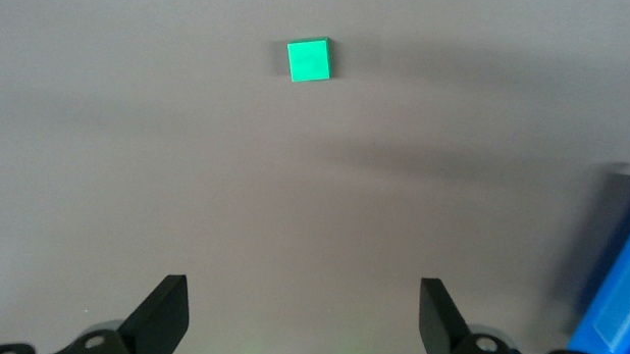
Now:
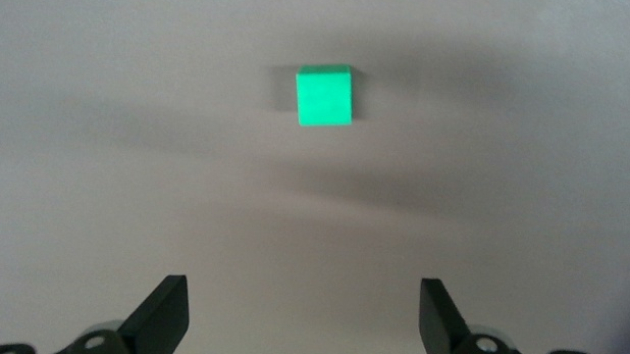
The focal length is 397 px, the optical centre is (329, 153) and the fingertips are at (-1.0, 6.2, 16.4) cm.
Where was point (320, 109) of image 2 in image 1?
[306, 68]
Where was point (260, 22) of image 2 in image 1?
[259, 9]
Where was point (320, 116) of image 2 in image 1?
[306, 74]
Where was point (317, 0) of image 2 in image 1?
out of view
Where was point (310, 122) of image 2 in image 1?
[299, 78]
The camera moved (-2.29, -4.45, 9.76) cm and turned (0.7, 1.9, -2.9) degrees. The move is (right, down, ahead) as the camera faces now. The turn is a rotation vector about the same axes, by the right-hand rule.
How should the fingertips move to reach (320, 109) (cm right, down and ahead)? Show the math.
In image 1: (306, 68)
Lens distortion: small
Corrected for the turn = (306, 68) rotated by (-0.7, -1.9, 2.9) degrees = (297, 71)
Disparity in y = 71 - 109 = -38 px
Pixels from centre = 71 - 153 = -82 px
Depth = (focal length * move down - pixels from centre * move ahead) / disparity = (397 * (-4.45) - (-82) * 9.76) / (-38) = (-1766.65 - (-800.32)) / (-38) = -966.33 / (-38) = 25.4 cm
Right of the camera = (x - centre x) * depth / focal length = (320 - 329) * 25.4 / 397 = -0.6 cm
Down from the camera = (y - centre y) * depth / focal length = (109 - 153) * 25.4 / 397 = -2.8 cm
From the fingertips = (right, down, depth) - fingertips = (-0.6, -2.8, 25.4) - (-1.0, 6.2, 16.4) = (0.4, -9.0, 9.0) cm
Between the fingers? no
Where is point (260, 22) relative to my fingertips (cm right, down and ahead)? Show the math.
In image 1: (259, 9)
Lens distortion: small, but the point shifts too little to triangulate reliably
Estimated depth ≈ 27.4 cm
Right of the camera = (x - centre x) * depth / focal length = (260 - 329) * 27.4 / 397 = -4.8 cm
Down from the camera = (y - centre y) * depth / focal length = (22 - 153) * 27.4 / 397 = -9.0 cm
From the fingertips = (right, down, depth) - fingertips = (-4.8, -9.0, 27.4) - (-1.0, 6.2, 16.4) = (-3.8, -15.2, 11.0) cm
Between the fingers? no
